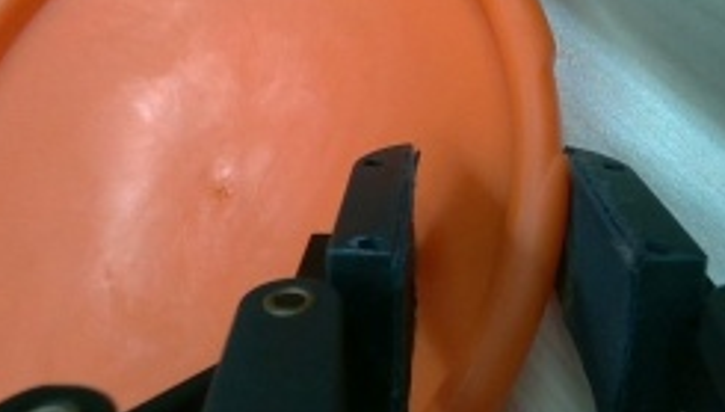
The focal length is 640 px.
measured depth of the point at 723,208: 4.0 in
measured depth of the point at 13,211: 6.0 in
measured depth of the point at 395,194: 3.3 in
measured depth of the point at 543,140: 3.3 in
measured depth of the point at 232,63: 5.6 in
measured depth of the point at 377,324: 2.9 in
